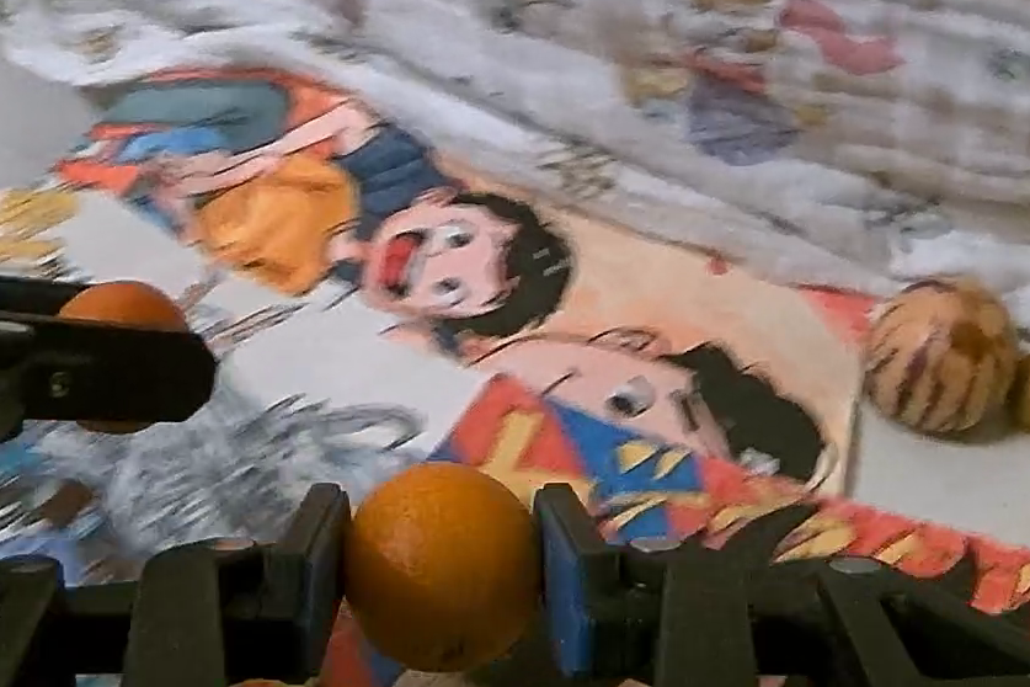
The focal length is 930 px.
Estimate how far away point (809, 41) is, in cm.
27.8
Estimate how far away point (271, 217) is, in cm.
36.7
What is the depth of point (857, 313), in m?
0.311
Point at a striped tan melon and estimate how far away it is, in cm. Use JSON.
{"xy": [939, 340], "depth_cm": 25.0}
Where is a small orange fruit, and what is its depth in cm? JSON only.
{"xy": [441, 563], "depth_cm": 12.6}
